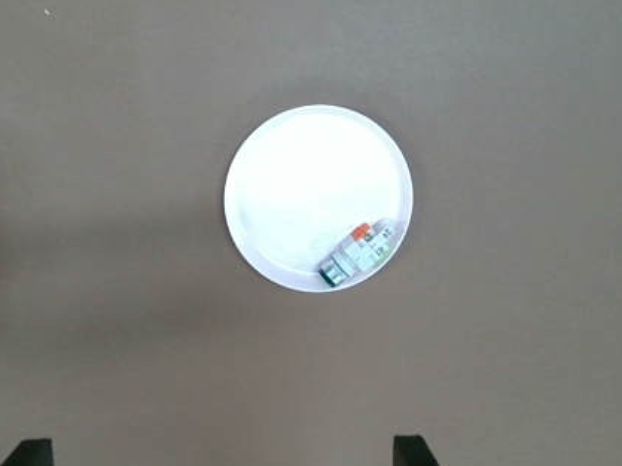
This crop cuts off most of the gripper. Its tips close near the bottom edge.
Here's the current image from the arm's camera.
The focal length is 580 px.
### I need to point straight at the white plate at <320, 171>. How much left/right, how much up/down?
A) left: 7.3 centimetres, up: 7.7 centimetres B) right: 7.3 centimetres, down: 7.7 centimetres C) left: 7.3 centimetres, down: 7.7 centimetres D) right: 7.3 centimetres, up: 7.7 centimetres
D)

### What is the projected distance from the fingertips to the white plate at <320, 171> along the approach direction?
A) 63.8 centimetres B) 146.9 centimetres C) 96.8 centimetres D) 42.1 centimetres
D)

